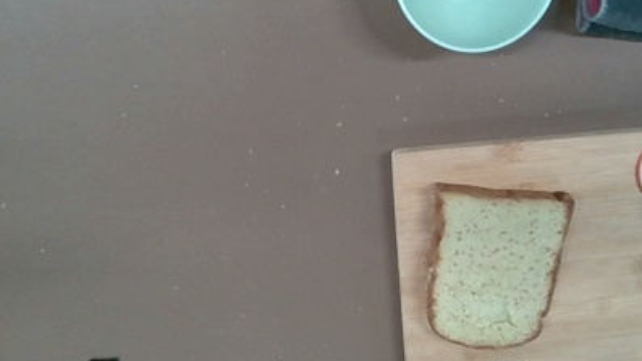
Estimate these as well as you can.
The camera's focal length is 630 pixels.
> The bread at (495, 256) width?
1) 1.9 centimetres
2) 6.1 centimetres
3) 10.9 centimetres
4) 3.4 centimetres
3)
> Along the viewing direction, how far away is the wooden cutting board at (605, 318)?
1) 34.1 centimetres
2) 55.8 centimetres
2)
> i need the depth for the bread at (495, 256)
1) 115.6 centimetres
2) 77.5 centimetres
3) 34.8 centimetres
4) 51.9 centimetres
4)
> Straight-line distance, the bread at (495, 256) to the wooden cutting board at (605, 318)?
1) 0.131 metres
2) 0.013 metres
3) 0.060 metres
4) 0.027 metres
1)
